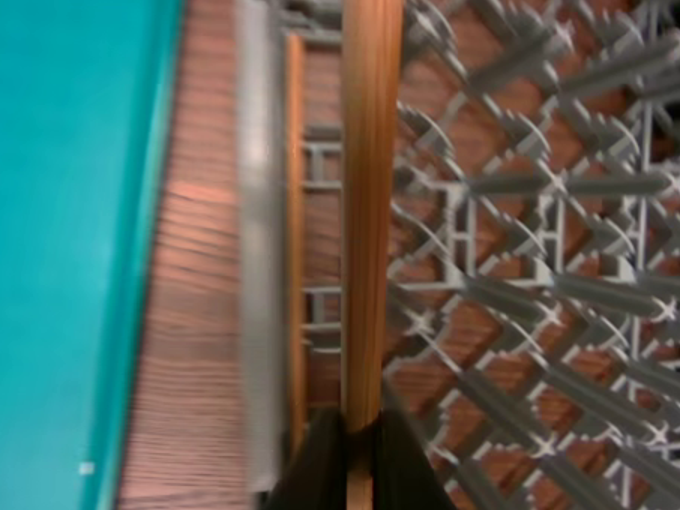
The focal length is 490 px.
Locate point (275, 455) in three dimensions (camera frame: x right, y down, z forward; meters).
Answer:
(-0.021, 0.067, 0.164)

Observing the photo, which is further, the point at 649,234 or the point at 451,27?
the point at 649,234

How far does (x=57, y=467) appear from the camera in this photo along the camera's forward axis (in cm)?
25.0

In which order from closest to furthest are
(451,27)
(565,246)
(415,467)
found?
(415,467) < (451,27) < (565,246)

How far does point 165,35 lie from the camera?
0.757 feet

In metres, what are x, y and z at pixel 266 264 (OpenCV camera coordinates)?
(-0.023, 0.003, 0.155)

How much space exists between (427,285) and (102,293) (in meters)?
0.162

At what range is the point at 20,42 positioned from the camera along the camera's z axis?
0.227m

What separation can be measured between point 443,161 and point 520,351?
0.386 ft

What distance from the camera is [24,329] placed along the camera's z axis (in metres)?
0.241

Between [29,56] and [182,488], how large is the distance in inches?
8.96

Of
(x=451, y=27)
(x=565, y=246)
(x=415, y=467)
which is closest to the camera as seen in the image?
(x=415, y=467)

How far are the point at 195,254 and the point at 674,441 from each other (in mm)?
303

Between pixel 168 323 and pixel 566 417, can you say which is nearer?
pixel 168 323

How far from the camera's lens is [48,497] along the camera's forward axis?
25.1cm

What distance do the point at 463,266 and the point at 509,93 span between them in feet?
0.311

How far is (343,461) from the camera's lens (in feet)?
0.246

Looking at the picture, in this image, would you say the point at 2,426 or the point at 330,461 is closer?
the point at 330,461

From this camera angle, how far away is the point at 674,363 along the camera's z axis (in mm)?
280

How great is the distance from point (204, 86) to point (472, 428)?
235 mm

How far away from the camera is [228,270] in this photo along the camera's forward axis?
0.831 ft

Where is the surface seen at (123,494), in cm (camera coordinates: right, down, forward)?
(-11.4, 12.6, 25.9)

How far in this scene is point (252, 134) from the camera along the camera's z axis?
149 millimetres
